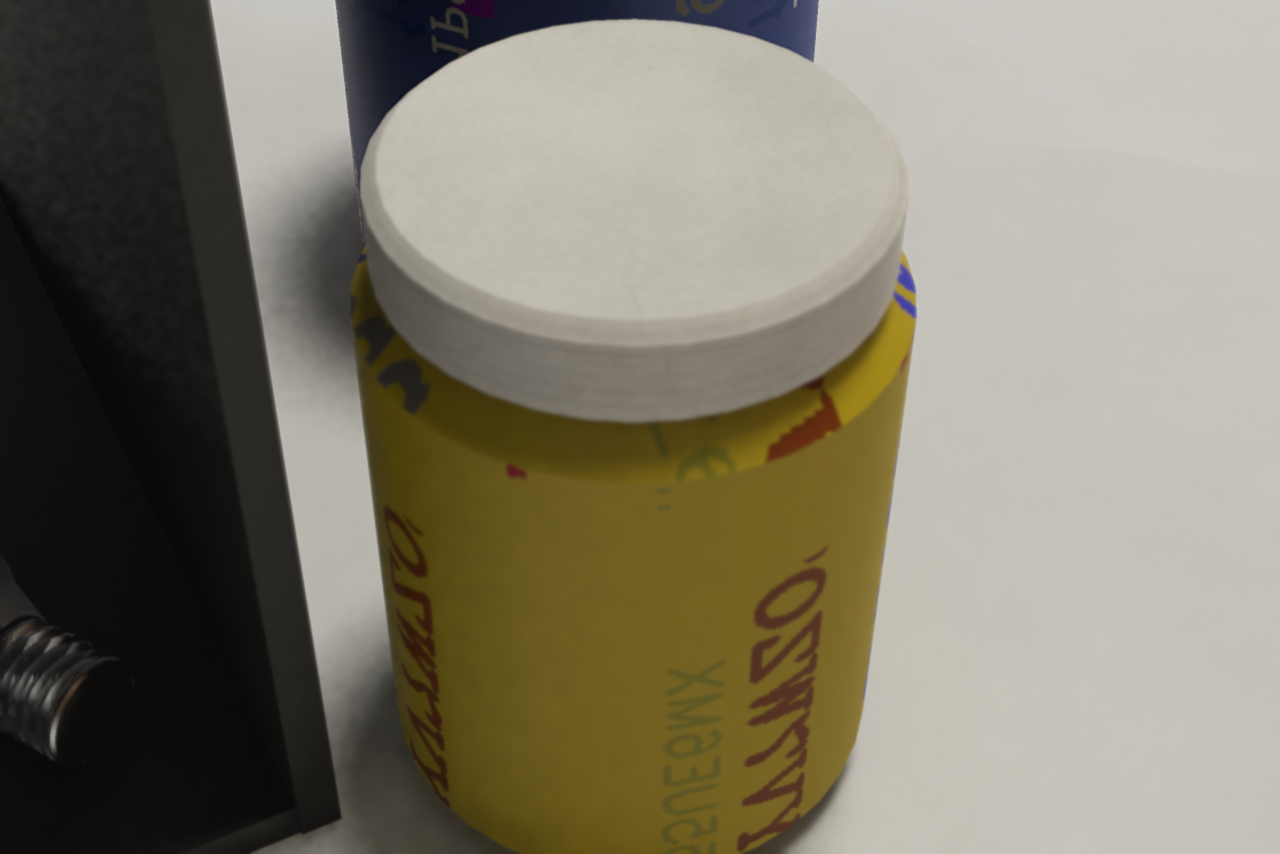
From the camera's point of view, which is nearer: the point at column 646, row 185 or the point at column 76, row 327? the point at column 646, row 185
What distance separates the jar at column 632, row 429 from the camera, in m? A rough figure will do. 0.22m
Distance between the point at column 805, row 48 and the jar at column 632, row 429 please
Use m. A rough figure will do. 0.14m
Which object, the point at column 621, row 191 or the point at column 99, row 290, has more distance to the camera? the point at column 99, row 290
Report the point-to-point distance between the point at column 621, row 191 and the point at column 99, row 290. Use m. A rough figure will do. 0.10m
